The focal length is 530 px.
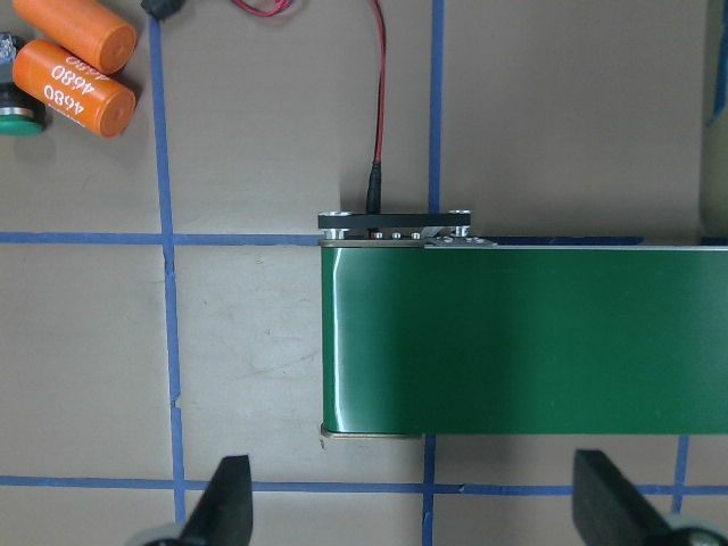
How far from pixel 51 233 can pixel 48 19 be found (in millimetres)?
178

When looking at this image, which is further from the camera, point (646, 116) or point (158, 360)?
point (158, 360)

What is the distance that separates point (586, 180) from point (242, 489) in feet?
1.379

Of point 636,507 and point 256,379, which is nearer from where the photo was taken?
point 636,507

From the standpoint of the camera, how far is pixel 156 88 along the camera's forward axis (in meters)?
0.457

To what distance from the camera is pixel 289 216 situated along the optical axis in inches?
18.51

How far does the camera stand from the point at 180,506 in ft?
1.681

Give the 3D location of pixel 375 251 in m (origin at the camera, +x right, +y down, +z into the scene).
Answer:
(0.007, -0.018, 0.401)

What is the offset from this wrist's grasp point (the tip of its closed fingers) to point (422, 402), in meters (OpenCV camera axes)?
(0.031, 0.042, 0.255)

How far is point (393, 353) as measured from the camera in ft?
1.347

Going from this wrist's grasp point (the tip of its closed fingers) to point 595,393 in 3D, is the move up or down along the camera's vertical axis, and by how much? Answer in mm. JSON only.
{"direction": "down", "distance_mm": 35}

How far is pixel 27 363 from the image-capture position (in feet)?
1.617

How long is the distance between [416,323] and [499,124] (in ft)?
0.627

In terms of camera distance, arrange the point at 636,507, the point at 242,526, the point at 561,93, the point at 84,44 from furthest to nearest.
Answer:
the point at 561,93, the point at 84,44, the point at 242,526, the point at 636,507

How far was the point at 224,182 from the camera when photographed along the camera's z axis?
0.467 metres

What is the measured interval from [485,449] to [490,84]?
1.093 feet

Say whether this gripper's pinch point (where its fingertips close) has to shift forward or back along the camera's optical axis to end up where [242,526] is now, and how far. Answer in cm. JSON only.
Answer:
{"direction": "back", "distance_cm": 2.4}

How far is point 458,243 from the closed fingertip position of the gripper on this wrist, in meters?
0.263

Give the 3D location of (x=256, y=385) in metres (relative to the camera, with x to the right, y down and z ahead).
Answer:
(-0.103, 0.103, 0.493)

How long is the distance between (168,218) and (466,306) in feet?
0.896

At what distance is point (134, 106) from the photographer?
0.459 m

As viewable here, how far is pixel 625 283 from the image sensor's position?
0.401 m

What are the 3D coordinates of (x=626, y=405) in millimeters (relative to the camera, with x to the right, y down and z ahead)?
(203, 102, 414)

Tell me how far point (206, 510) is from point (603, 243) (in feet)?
1.438

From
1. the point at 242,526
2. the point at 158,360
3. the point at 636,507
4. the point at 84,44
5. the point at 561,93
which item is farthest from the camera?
the point at 158,360

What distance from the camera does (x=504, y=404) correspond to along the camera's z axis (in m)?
0.414
